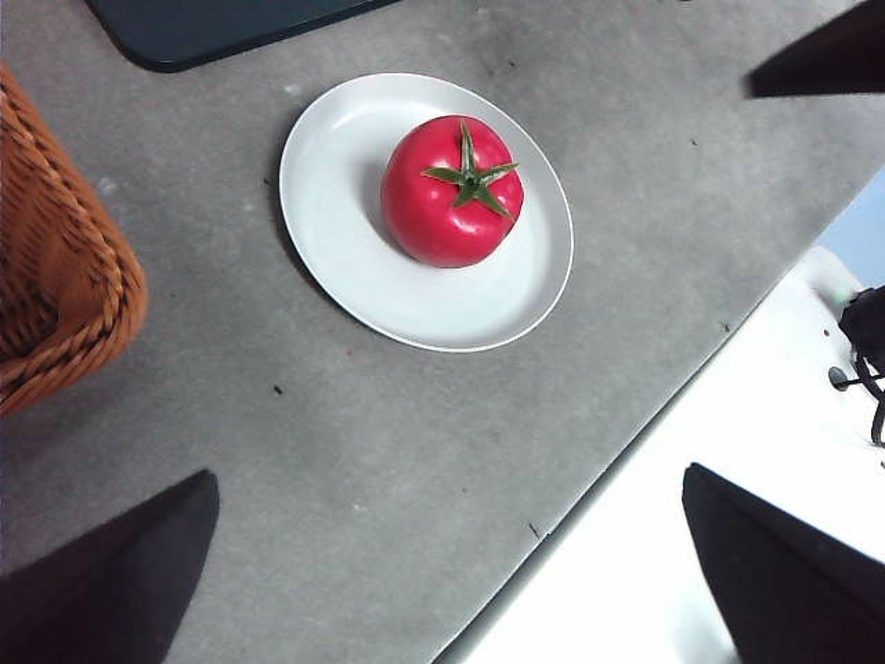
Estimate the straight-line distance from the gripper tips to the tomato near (x=450, y=186).
1. 0.369 m
2. 0.574 m
3. 0.153 m
4. 0.238 m
-> 4
The plate near (x=477, y=307): left or right of the hand?
1. left
2. right
-> 2
teleop check: sideways distance from claw to the wicker basket near (x=72, y=277)?
1. 0.161 m left
2. 0.161 m right
-> 1
What distance along the pointing axis separates the jaws from the wicker basket near (x=72, y=277)?
1. 0.106 m
2. 0.220 m
3. 0.153 m
-> 3
How far ahead of your fingertips is the plate near (x=477, y=307), counting only the way the gripper faces?
1. 0.158 m
2. 0.260 m
-> 2
